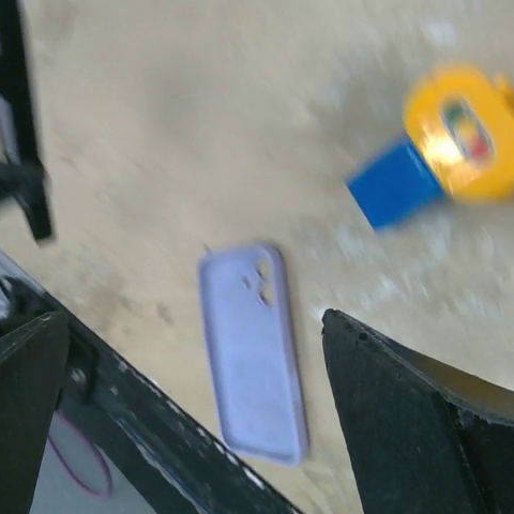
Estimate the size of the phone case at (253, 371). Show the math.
Actual size ≈ 15.6 cm
Edges: (237, 247), (265, 458)
Apparent size = √((265 - 237)² + (458 - 247)²) = 213 px
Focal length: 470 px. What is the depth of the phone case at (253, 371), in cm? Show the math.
Distance from the camera = focal length × actual size / apparent size = 470 × 15.6 / 213 = 34.4 cm
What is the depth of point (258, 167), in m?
0.326
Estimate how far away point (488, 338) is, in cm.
23.4
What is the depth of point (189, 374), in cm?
39.5
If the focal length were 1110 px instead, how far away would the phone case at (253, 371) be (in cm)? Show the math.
Distance from the camera = focal length × actual size / apparent size = 1110 × 15.6 / 213 = 81.3 cm
